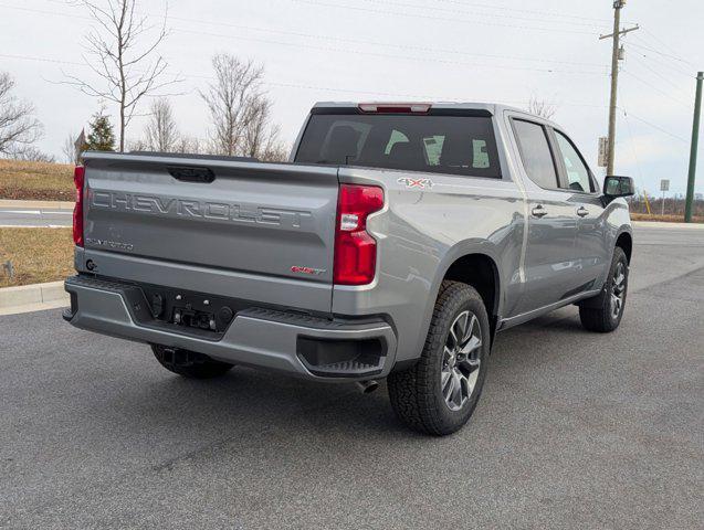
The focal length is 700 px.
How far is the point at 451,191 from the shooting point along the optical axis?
12.3 ft

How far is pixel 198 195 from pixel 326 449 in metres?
1.48

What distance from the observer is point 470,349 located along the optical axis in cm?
410

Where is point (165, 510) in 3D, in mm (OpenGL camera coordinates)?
(-792, -1043, -2965)

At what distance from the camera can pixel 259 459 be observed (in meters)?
3.52

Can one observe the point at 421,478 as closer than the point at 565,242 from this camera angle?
Yes

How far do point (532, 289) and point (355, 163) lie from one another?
1546 mm

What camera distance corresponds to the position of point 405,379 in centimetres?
370

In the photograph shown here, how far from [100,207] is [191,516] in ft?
5.99

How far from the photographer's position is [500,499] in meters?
3.18

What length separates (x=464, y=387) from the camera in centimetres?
409

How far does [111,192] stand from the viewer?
3820mm

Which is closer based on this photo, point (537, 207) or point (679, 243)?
point (537, 207)

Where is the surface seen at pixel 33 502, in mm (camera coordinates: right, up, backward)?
(-1375, -1029, -3020)

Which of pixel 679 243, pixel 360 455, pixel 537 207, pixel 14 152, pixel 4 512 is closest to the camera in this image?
pixel 4 512

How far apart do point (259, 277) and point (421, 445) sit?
1327mm

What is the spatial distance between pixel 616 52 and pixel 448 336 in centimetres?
3270

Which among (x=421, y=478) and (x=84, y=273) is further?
(x=84, y=273)

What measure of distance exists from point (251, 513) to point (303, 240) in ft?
3.97

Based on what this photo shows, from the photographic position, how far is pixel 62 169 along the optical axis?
121 feet

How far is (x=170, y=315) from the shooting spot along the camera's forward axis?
3.67 m

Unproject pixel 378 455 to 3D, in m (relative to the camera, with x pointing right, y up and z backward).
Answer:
(0.14, -0.99, -3.64)

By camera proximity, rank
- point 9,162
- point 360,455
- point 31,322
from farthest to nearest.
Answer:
point 9,162, point 31,322, point 360,455
